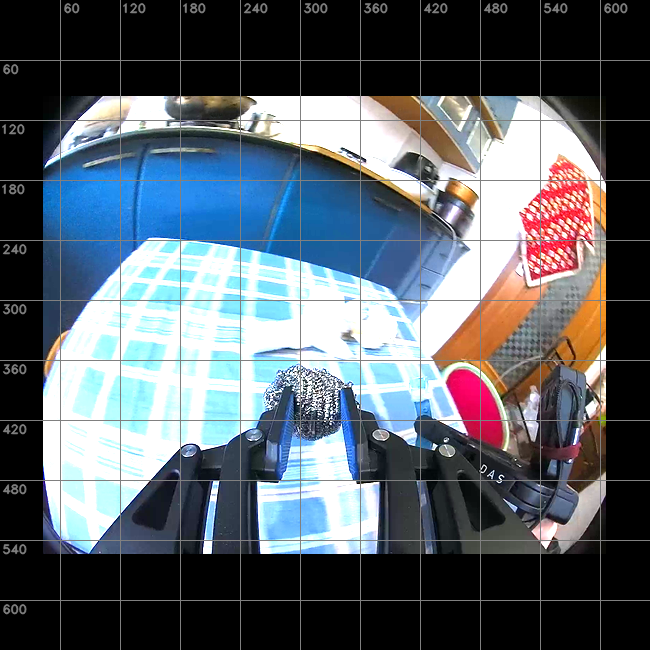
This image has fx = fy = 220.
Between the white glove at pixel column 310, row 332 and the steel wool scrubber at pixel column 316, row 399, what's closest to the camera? steel wool scrubber
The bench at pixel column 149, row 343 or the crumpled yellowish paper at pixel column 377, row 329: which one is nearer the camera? bench
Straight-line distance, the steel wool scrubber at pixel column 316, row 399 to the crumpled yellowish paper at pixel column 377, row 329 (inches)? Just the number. 8.0
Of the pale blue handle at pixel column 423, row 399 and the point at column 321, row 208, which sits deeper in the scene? point at column 321, row 208
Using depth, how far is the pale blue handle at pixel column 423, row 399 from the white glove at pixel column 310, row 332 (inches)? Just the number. 5.7
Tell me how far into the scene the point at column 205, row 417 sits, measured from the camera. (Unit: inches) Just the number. 6.4
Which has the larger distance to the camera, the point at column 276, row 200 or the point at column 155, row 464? point at column 276, row 200
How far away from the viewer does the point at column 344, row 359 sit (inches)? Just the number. 10.9
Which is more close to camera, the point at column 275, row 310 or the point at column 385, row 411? point at column 385, row 411
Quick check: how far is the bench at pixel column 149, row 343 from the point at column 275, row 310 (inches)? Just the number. 6.8
